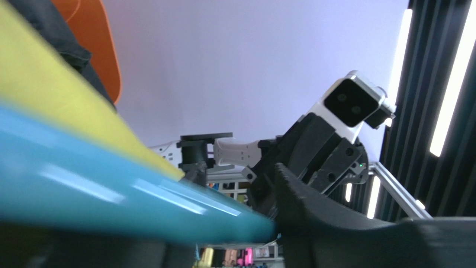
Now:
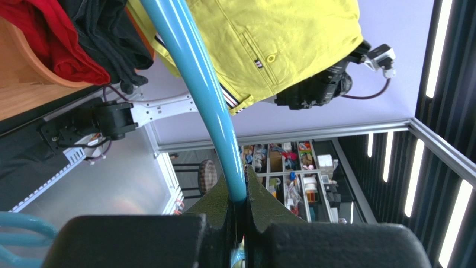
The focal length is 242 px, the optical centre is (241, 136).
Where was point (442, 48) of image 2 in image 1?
[397, 84]
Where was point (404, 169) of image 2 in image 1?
[364, 192]
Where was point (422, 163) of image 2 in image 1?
[380, 187]
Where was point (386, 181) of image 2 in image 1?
[348, 202]
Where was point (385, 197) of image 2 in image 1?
hidden
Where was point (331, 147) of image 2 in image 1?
hidden
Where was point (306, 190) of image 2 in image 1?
hidden
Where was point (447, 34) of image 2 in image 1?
[401, 73]
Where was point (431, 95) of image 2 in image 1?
[388, 125]
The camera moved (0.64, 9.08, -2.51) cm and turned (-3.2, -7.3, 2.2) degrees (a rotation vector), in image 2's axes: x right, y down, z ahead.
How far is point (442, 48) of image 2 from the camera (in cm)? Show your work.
Same point in image 1: (397, 84)
Lens distortion: small
With the camera's turn undone = (397, 84) rotated by (3.2, 7.3, -2.2) degrees = (445, 56)
Disparity in y = 56 - 48 = 8 px, too small to triangulate
Depth ~ 225.7 cm
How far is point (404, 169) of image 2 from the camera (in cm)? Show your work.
Same point in image 1: (364, 192)
Lens distortion: small
With the camera's turn undone = (364, 192) rotated by (3.2, 7.3, -2.2) degrees = (406, 176)
Disparity in y = 176 - 169 = 7 px, too small to triangulate
Depth ~ 341.0 cm
